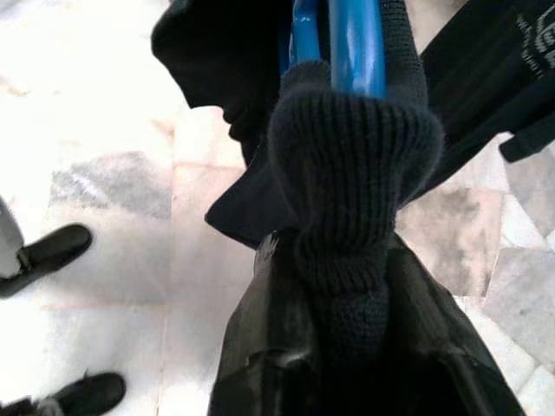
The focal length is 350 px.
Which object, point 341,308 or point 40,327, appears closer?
point 341,308

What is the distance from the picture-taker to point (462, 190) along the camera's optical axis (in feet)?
3.161

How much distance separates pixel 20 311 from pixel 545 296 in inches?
49.30

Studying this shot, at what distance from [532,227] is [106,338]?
113.3 centimetres

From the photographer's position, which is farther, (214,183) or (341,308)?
(214,183)

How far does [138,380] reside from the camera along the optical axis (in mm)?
631

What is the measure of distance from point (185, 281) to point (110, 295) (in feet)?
0.451

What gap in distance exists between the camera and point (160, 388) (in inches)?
25.01

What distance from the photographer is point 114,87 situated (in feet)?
2.498

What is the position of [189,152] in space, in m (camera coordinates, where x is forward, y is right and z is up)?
(0.767, -0.195, 0.110)

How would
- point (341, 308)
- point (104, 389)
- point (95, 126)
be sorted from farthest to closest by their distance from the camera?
point (95, 126)
point (104, 389)
point (341, 308)

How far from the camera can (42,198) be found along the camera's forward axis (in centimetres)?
66.2

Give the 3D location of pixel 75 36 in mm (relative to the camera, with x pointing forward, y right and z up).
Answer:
(767, -449, 367)

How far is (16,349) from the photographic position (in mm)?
585

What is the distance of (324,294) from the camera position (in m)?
0.062

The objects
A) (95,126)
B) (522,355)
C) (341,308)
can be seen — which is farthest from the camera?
(522,355)

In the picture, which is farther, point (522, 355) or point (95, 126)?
point (522, 355)

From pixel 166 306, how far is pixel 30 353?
0.743 feet

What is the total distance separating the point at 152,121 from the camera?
2.503 ft

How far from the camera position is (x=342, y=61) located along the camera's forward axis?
0.227ft

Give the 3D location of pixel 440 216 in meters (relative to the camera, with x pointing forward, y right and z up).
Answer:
(0.921, 0.428, -0.035)

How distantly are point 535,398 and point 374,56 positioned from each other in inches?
46.57

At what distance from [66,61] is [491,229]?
1.134 meters
